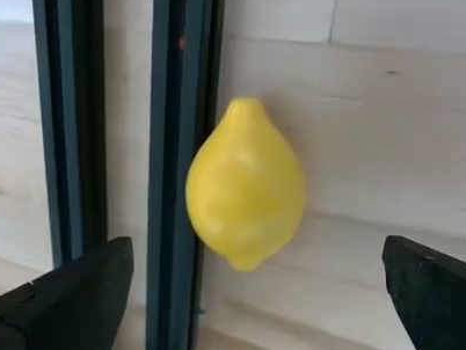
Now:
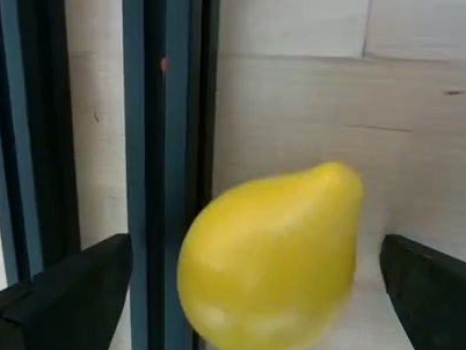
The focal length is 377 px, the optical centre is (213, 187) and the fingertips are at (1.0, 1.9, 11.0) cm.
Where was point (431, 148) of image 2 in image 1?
[376, 113]
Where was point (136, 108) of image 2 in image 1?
[158, 74]
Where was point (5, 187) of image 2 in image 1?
[52, 143]
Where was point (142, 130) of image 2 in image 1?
[162, 92]
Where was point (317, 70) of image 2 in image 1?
[295, 51]
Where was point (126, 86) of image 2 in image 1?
[153, 60]
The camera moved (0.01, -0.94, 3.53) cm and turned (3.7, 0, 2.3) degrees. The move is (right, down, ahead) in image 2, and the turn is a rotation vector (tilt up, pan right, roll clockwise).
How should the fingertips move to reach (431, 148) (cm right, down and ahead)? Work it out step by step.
Same point in image 1: (376, 113)
Lens distortion: small
With the camera's turn undone = (376, 113) rotated by (-3.7, 0, -2.3) degrees = (372, 132)
Shift in x = 372 − 431 = -59 px
Pixels from centre = 372 − 213 = 159 px
Depth = (focal length × move right − pixels from centre × move ahead) / shift = (377 × 0.01 − 159 × 3.53) / (-59) = (3.77 − 561.27) / (-59) = -557.5 / (-59) = 9.4 cm
Right of the camera = (x − centre x) × depth / focal length = (431 − 213) × 9.4 / 377 = 5.4 cm
Down from the camera = (y − centre y) × depth / focal length = (148 − 187) × 9.4 / 377 = -1.0 cm
From the fingertips = (right, down, depth) − fingertips = (5.4, -1.0, 9.4) − (1.0, 1.9, 11.0) = (4.4, -2.9, -1.6) cm
Would closing now pinch that exact spot? no
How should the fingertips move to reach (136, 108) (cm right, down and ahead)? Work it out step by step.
Same point in image 1: (158, 74)
Lens distortion: small
With the camera's turn undone = (158, 74) rotated by (-3.7, 0, -2.3) degrees = (155, 102)
Shift in x = 155 − 136 = 19 px
Pixels from centre = 155 − 213 = -58 px
Depth = (focal length × move right − pixels from centre × move ahead) / shift = (377 × 0.01 − (-58) × 3.53) / 19 = (3.77 − (-204.74)) / 19 = 208.51 / 19 = 11.0 cm
Right of the camera = (x − centre x) × depth / focal length = (136 − 213) × 11.0 / 377 = -2.2 cm
Down from the camera = (y − centre y) × depth / focal length = (108 − 187) × 11.0 / 377 = -2.3 cm
From the fingertips = (right, down, depth) − fingertips = (-2.2, -2.3, 11.0) − (1.0, 1.9, 11.0) = (-3.2, -4.2, 0.0) cm
Would closing now pinch that exact spot? no
